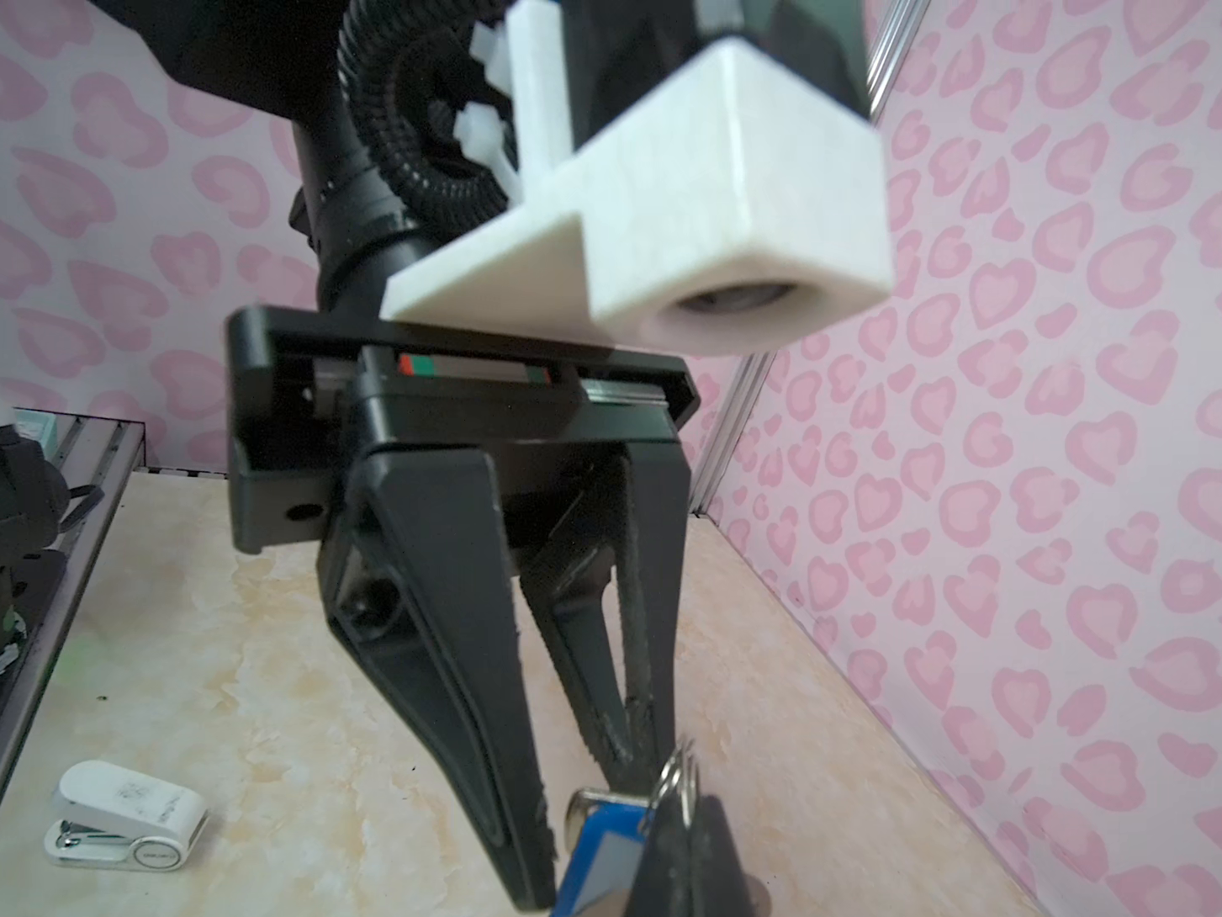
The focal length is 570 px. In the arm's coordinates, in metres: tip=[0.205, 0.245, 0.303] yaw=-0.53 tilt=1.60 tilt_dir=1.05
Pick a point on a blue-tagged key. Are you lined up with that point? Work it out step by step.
Blue-tagged key: at (595, 860)
Spot straight below the gripper: below the picture
Gap right in the picture ≈ -0.007 m
Gap up in the picture ≈ 0.011 m
Picture right, in the arm's axes = (cos(yaw), sin(yaw)) = (cos(-0.53), sin(-0.53)) = (0.863, -0.506)
Picture up, in the arm's axes = (-sin(yaw), cos(yaw)) = (0.506, 0.863)
Move = gap right × picture right + gap up × picture up = -0.007 × (0.863, -0.506) + 0.011 × (0.506, 0.863) = (0.000, 0.013) m
New position = tip + move = (0.205, 0.245) + (0.000, 0.013) = (0.205, 0.258) m
Distance to move = √(0.000² + 0.013²) = 0.013 m
Lined up (within 0.02 m)? 0.013 < 0.02, so yes
